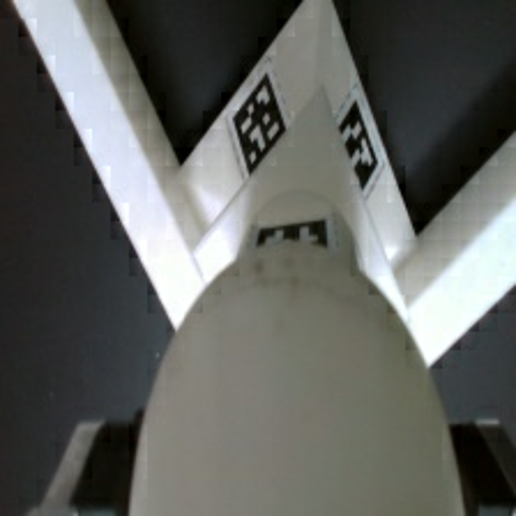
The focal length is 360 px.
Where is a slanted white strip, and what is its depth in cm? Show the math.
Location: (81, 44)
Edges: (95, 163), (161, 131)
Size in the image = sqrt((161 - 95)^2 + (163 - 131)^2) = 73 px
True size ≈ 3.2 cm
Distance from the camera = focal length * true size / size in the image = 360 * 3.2 / 73 = 15.8 cm
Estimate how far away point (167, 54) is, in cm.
17.8
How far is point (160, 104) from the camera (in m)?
0.183
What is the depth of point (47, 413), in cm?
22.4
